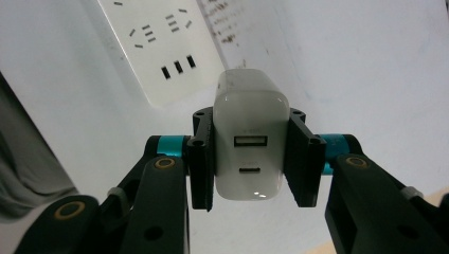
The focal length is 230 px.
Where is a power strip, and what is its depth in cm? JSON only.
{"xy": [159, 29], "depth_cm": 22.7}
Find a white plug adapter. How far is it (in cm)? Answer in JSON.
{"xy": [251, 108], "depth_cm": 9.3}
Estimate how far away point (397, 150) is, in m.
0.317
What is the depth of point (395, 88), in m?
0.298
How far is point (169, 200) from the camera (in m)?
0.058
